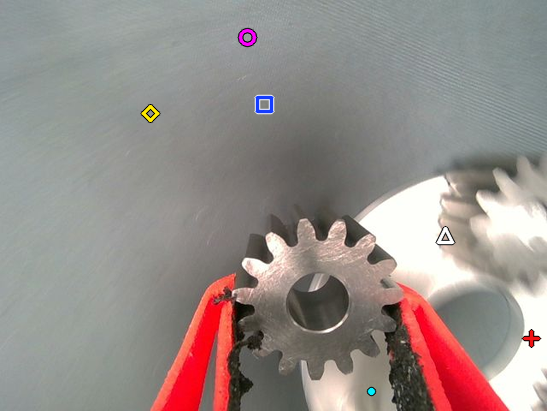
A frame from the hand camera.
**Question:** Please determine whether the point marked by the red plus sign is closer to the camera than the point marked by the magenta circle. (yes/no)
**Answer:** No

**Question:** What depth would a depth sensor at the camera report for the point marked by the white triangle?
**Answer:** 13.2 cm

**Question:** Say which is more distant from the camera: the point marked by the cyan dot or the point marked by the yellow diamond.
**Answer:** The point marked by the cyan dot

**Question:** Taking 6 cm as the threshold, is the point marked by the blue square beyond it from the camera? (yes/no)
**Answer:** Yes

